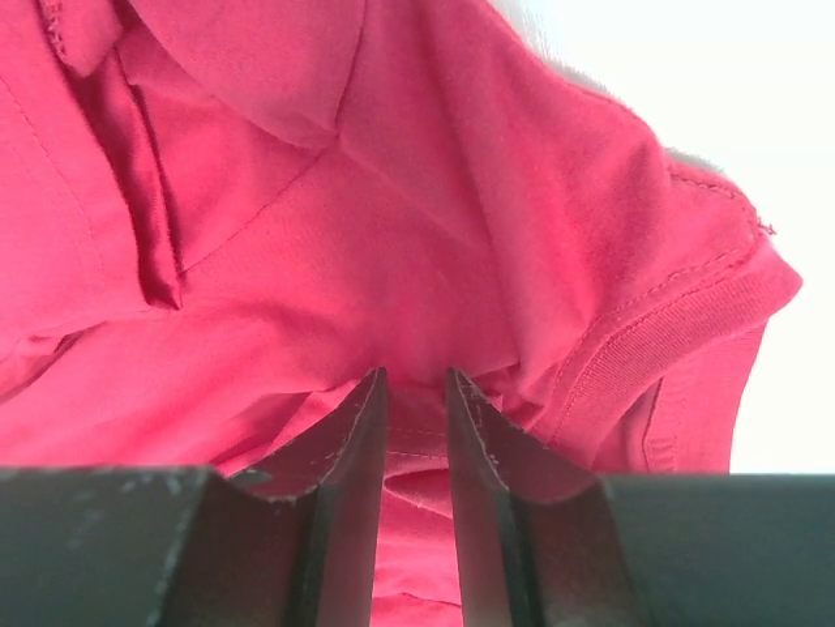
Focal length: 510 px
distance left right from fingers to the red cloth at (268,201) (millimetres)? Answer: left 40 mm
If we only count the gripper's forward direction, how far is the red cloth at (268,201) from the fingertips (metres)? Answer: 0.03 m
